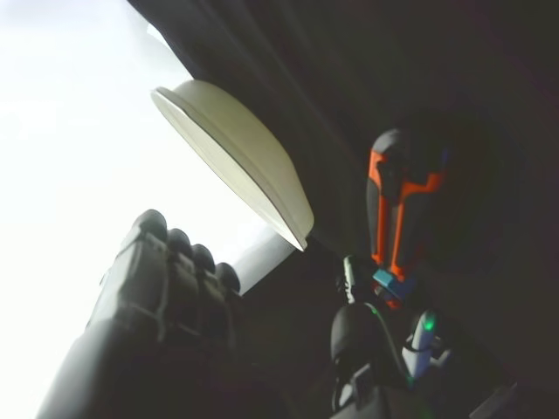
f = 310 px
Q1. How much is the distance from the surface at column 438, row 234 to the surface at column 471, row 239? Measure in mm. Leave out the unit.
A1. 15

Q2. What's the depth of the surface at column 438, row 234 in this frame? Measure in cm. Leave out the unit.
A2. 14.9

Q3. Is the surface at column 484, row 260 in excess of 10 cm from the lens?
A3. Yes

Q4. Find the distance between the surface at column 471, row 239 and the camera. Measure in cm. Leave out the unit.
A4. 14.0

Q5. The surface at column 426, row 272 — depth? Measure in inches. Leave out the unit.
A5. 8.4

